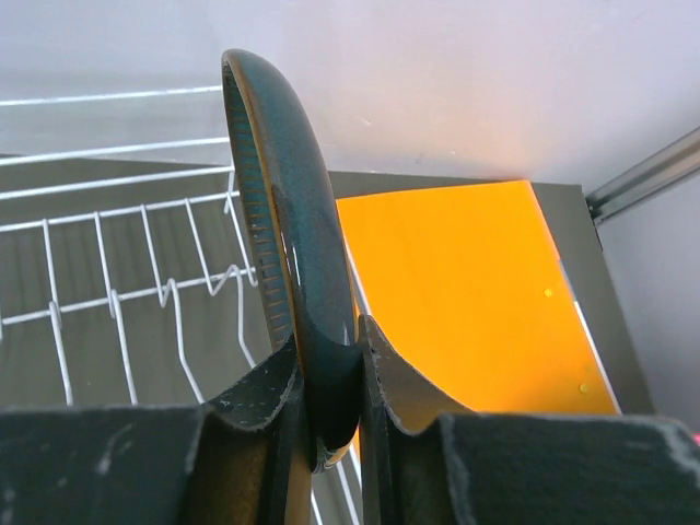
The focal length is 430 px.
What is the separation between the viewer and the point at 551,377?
36.3cm

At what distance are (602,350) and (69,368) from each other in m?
0.43

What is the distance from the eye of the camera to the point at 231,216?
332 millimetres

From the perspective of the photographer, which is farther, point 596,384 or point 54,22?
point 596,384

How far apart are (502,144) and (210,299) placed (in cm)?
27.6

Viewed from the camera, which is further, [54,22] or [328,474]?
[328,474]

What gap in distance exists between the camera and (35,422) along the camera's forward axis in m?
0.03

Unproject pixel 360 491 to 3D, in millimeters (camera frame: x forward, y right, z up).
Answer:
(295, 7, -156)

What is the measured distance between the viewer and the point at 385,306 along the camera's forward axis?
0.34 metres

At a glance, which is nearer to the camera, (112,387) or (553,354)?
(112,387)

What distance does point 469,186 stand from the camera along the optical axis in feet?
1.34

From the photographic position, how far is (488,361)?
351mm

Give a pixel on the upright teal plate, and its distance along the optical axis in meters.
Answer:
(287,209), 0.093 meters

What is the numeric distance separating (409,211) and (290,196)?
0.29 metres

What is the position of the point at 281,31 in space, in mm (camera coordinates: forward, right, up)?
(237, -38, 131)

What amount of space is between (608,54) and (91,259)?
1.238 ft

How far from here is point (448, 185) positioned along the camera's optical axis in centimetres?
41.1

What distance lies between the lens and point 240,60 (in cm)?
11.2
